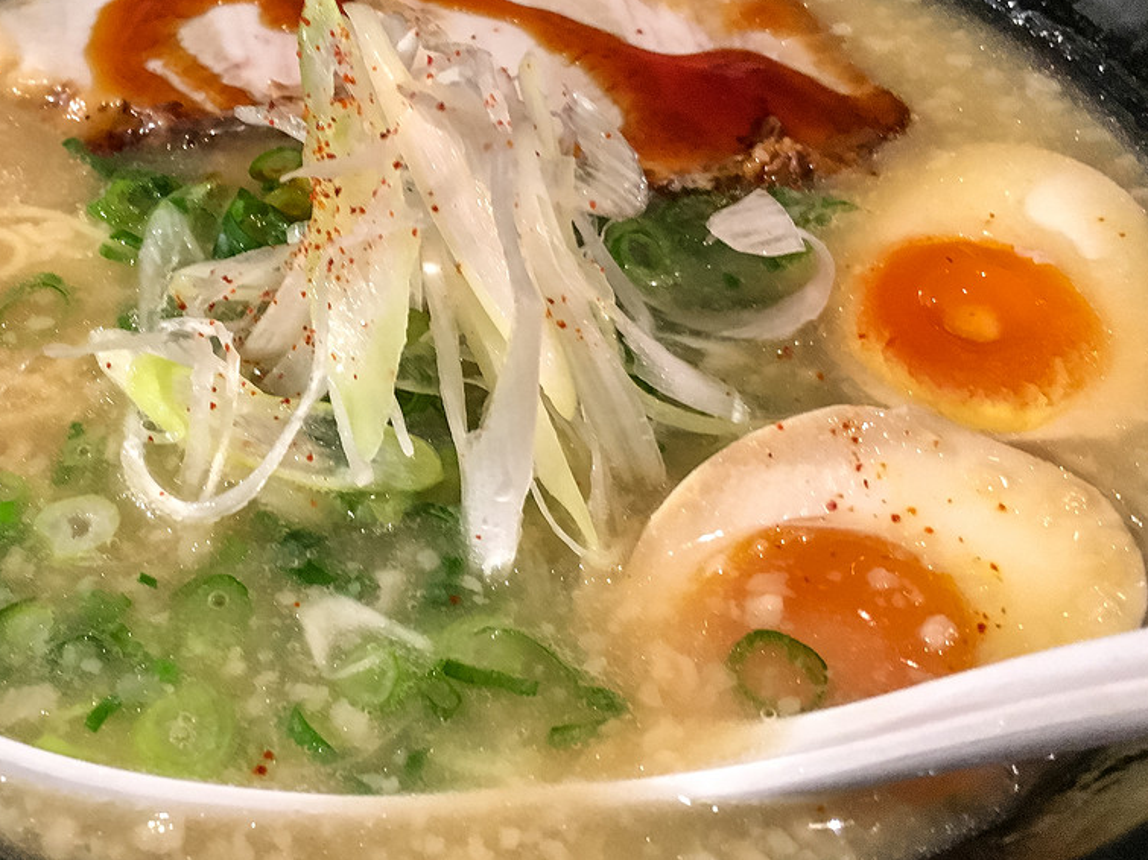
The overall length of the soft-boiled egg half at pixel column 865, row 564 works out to 5.4 cm.
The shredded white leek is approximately 7.9 cm in width.
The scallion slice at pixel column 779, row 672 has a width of 1.0 cm.
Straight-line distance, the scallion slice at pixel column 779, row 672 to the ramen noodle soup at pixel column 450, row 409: 4.4 cm.
